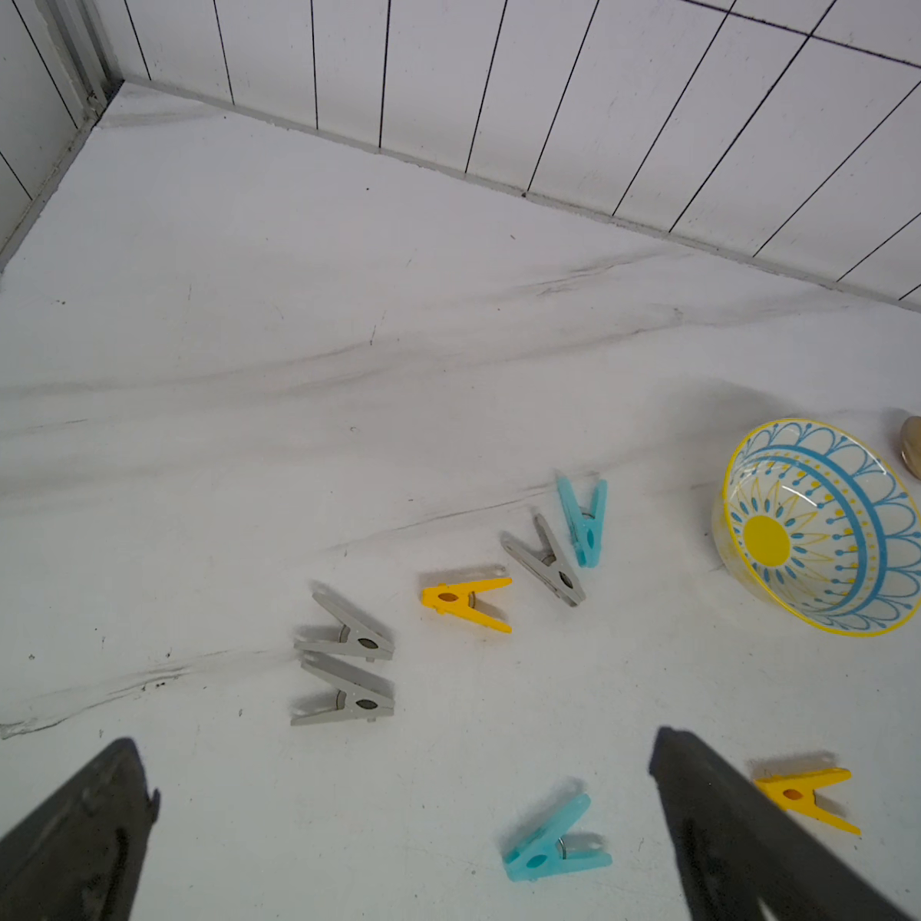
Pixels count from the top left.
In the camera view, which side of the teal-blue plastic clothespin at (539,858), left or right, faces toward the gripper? left
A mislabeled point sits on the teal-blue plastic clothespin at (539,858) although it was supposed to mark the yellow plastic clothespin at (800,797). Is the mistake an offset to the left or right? left
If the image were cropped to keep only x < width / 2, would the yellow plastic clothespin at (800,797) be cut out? yes
